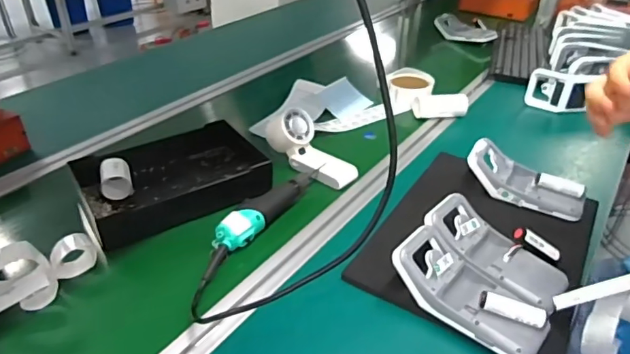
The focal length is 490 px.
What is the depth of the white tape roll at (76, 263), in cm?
60.0
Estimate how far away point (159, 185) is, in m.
0.712
